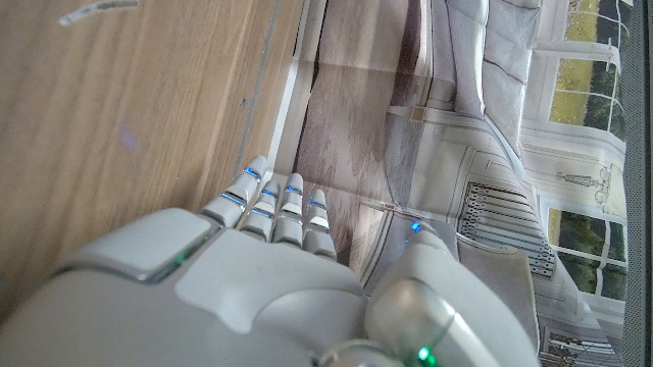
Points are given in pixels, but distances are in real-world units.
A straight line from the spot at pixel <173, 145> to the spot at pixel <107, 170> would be 1.9 in long.
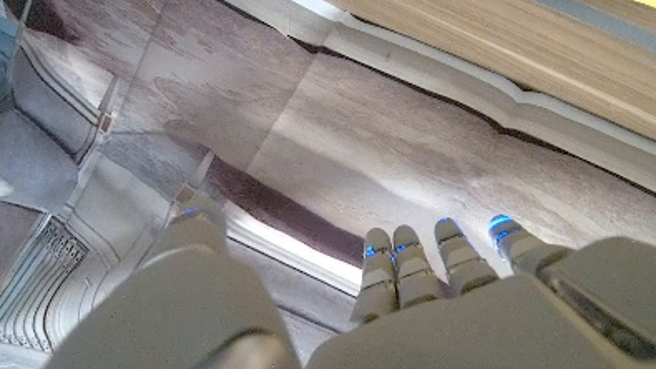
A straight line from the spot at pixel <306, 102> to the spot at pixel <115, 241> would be 11.6 in long.
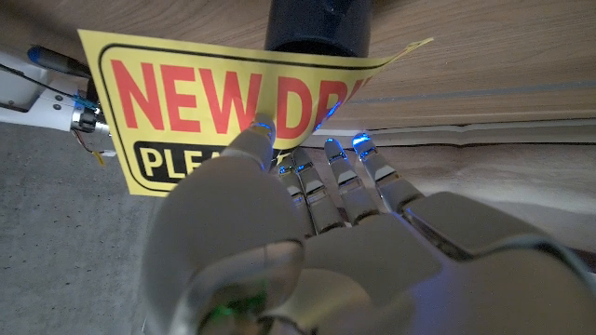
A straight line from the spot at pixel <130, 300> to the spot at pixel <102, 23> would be 37.9 in long.
